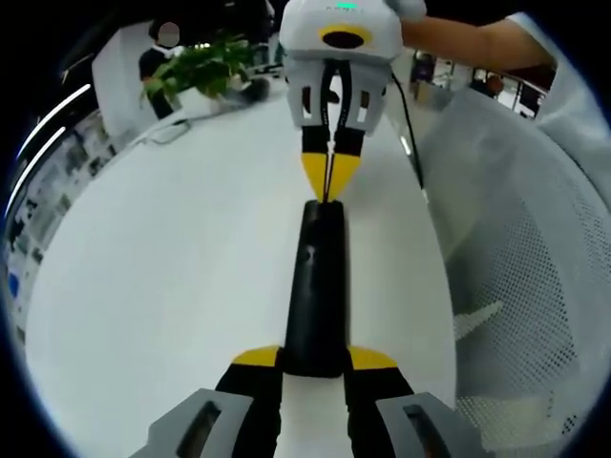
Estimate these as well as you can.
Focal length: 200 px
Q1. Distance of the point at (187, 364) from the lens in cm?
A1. 11.4 centimetres.

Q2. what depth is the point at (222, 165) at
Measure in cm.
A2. 27.9 centimetres.

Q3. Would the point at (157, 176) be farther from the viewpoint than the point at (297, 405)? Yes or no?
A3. Yes.

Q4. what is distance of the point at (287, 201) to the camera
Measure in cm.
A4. 21.7 centimetres.

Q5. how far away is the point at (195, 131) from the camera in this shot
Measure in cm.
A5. 42.9 centimetres.

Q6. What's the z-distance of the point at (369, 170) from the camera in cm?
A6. 25.6 centimetres.

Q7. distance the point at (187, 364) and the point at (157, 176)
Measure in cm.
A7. 36.0 centimetres.

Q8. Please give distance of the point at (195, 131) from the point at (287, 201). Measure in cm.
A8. 46.9 centimetres.

